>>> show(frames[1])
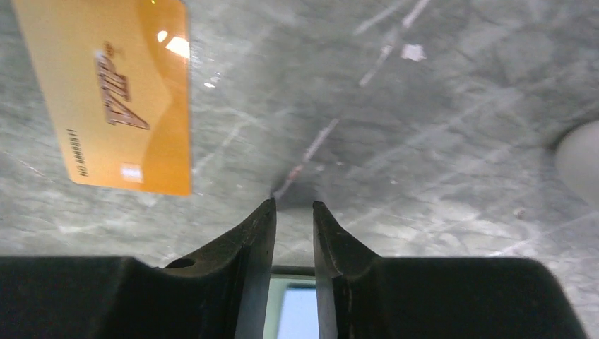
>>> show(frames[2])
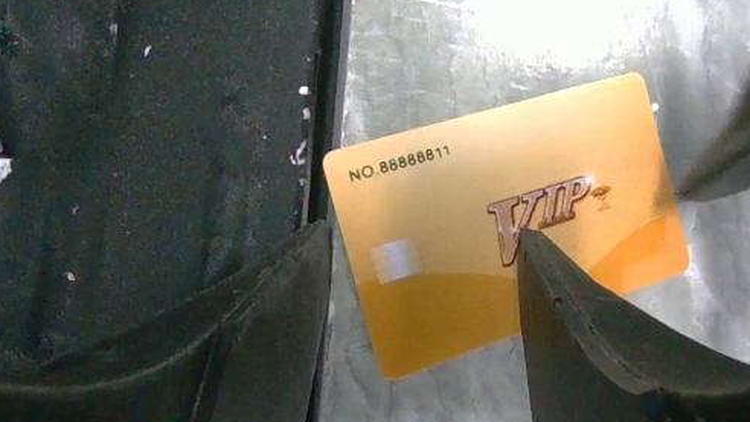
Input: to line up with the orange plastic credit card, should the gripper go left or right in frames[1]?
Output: Left
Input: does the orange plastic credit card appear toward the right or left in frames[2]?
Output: Right
